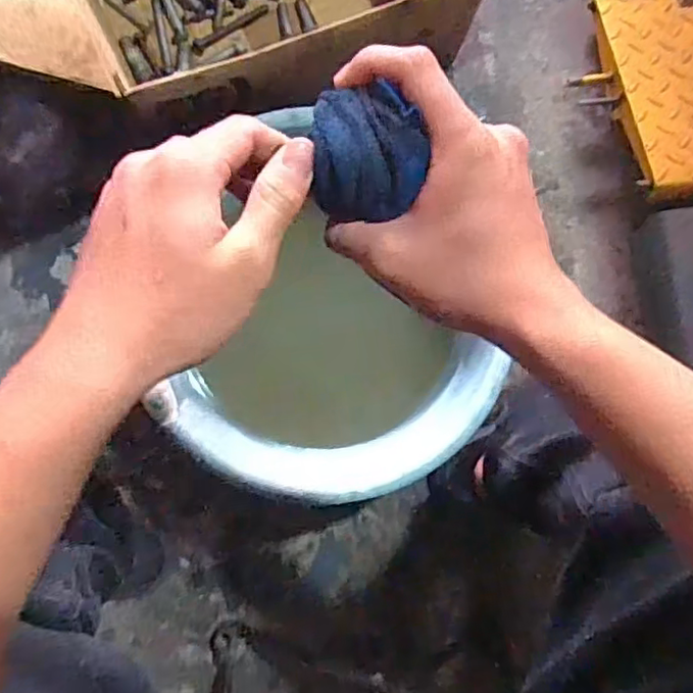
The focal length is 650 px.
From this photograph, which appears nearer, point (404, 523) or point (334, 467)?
point (334, 467)

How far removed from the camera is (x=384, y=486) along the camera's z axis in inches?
25.24

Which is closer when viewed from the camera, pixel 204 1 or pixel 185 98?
pixel 185 98

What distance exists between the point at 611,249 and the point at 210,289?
70.2 cm

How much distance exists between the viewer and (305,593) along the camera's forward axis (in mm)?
805

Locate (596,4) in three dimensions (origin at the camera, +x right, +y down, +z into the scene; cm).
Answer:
(33.9, -46.3, 83.9)

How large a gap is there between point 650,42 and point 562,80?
11.9 cm

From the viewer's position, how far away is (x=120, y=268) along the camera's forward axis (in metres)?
0.247

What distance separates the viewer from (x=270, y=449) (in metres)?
0.671

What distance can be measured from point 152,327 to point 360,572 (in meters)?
0.641

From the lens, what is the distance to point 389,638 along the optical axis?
0.799 metres

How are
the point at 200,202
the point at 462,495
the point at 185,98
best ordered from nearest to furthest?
the point at 200,202, the point at 185,98, the point at 462,495

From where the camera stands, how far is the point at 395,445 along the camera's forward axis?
669 millimetres

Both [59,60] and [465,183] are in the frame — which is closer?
[465,183]

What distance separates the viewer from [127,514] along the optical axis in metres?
0.769

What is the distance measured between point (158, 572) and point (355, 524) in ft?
0.770

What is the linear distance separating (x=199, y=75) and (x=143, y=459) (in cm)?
43.5

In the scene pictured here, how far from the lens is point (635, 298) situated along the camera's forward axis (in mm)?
802

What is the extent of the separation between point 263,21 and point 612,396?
28.96 inches

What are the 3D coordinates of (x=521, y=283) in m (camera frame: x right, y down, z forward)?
(0.075, -0.027, 0.274)

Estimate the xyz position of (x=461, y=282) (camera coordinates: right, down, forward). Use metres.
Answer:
(0.050, -0.028, 0.279)

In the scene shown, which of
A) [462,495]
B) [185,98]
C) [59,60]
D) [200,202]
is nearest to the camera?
[200,202]

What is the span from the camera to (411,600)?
80.4cm
